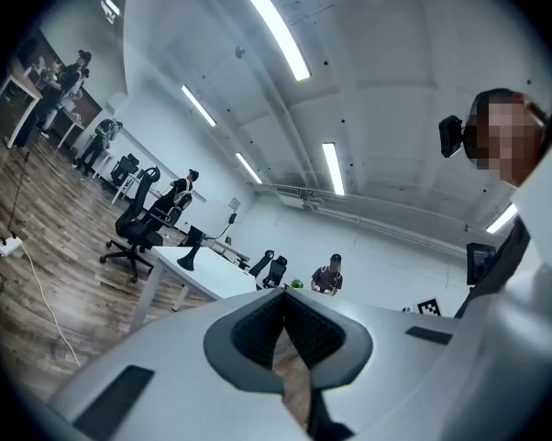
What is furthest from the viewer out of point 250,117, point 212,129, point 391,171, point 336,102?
point 212,129

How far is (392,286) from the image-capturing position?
233.7 cm

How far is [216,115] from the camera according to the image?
9.922ft

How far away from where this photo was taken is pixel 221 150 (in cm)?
435.4

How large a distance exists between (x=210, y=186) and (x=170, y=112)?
266.0 centimetres

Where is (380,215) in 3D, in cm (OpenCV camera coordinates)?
(274.9, -11.7, 314.2)

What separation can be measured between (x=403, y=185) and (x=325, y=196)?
2049 millimetres

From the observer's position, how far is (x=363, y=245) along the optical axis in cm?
309.5

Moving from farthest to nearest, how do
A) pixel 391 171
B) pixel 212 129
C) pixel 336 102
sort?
pixel 212 129
pixel 391 171
pixel 336 102

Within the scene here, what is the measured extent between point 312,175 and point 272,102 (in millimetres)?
2104

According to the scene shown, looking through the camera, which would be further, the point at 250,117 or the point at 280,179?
the point at 280,179

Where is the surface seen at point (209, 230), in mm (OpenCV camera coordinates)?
(-297, 45, 592)

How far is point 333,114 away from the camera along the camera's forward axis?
207.2 cm

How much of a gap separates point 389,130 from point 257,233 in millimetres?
4627

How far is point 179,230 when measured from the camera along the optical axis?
13.440ft

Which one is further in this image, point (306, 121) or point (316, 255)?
point (316, 255)

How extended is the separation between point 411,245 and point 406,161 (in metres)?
1.945

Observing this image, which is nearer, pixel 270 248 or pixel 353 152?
pixel 353 152

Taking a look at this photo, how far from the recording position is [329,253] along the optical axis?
3.433 metres

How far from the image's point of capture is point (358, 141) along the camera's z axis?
90.11 inches

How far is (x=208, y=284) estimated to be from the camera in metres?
0.613

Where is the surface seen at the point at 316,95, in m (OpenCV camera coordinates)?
(0.702, -2.222, 1.905)

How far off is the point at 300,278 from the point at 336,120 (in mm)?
3704
